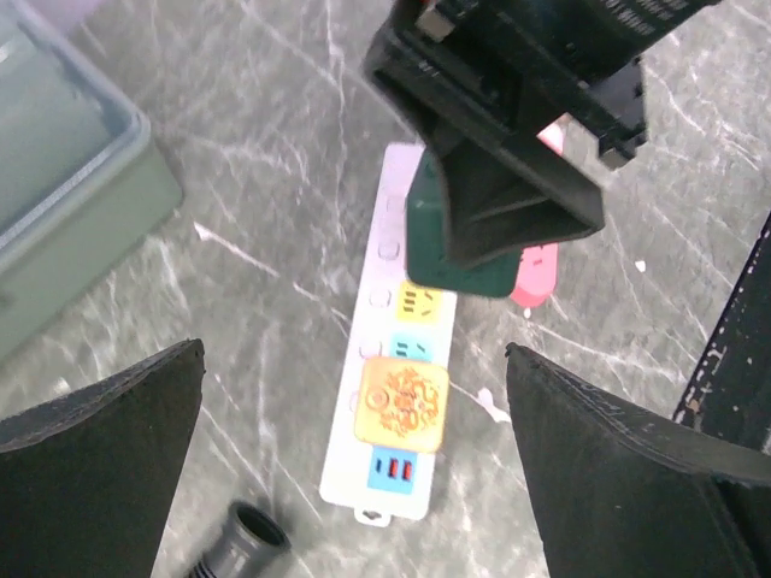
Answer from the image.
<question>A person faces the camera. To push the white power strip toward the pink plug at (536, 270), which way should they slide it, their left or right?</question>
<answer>Left.</answer>
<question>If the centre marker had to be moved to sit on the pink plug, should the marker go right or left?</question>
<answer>Right.</answer>
